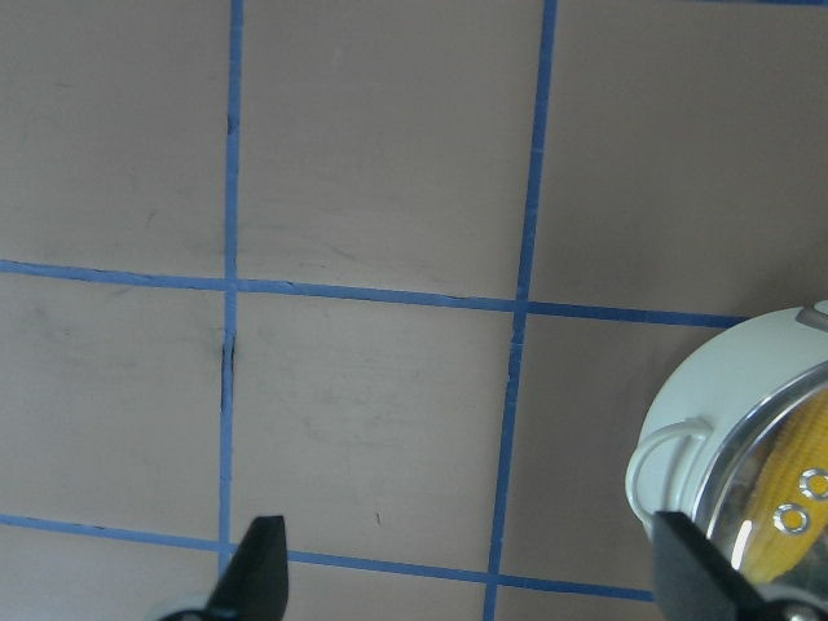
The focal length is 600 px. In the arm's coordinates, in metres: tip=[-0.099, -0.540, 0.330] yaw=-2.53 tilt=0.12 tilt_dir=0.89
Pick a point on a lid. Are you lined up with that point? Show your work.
Lid: at (763, 498)
Spot straight below the gripper: (478, 327)
Error right in the image ≈ 0.196 m
Error up in the image ≈ -0.106 m
Image right, in the arm's axes = (cos(yaw), sin(yaw)) = (cos(-2.53), sin(-2.53)) = (-0.819, -0.574)
Image up, in the arm's axes = (-sin(yaw), cos(yaw)) = (0.574, -0.819)
Move = error right * image right + error up * image up = 0.196 * (-0.819, -0.574) + (-0.106) * (0.574, -0.819) = (-0.221, -0.026) m
Goal = tip + move = (-0.099, -0.540) + (-0.221, -0.026) = (-0.320, -0.566) m
Length of the move = sqrt((-0.221)^2 + (-0.026)^2) = 0.223 m
Lined up (within 0.02 m)? 0.223 >= 0.02, so no
